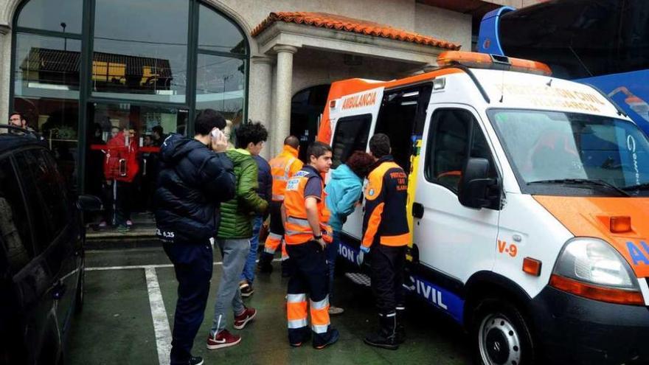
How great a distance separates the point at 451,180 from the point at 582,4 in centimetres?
335

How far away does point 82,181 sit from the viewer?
820 cm

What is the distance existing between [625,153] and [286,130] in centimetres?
580

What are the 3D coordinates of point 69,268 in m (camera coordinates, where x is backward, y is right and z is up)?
(-3.24, -1.75, -0.59)

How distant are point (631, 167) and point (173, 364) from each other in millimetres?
3678

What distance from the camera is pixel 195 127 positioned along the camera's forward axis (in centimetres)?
342

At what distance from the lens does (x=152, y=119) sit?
345 inches

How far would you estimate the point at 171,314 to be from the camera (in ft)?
15.6

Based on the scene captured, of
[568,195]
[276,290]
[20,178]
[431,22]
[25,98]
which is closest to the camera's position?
[20,178]

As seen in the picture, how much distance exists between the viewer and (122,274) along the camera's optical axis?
6.16 metres

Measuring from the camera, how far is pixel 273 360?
3770 millimetres

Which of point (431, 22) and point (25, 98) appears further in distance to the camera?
point (431, 22)

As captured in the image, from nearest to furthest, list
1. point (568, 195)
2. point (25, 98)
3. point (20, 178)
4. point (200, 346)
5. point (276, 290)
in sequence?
point (20, 178) → point (568, 195) → point (200, 346) → point (276, 290) → point (25, 98)

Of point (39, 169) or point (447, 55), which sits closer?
point (39, 169)

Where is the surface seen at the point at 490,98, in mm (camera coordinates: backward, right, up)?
(-3562, 1249, 634)

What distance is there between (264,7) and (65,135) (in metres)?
4.36

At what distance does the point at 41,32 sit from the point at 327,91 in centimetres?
539

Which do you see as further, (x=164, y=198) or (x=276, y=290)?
(x=276, y=290)

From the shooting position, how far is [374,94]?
5156 millimetres

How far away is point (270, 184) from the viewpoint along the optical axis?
5.06 metres

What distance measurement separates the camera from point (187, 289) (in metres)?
3.28

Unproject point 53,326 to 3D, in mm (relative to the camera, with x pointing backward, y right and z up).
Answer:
(-2463, -1414, -750)

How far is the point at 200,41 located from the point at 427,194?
21.6 ft
